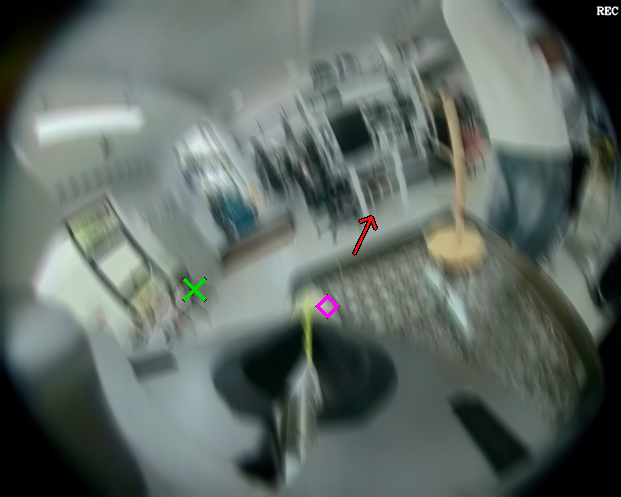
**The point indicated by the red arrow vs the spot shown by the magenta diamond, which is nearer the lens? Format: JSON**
{"answer": "spot shown by the magenta diamond"}

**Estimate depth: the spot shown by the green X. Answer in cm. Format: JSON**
{"answer_cm": 157}

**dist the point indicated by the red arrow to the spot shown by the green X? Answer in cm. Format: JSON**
{"answer_cm": 244}

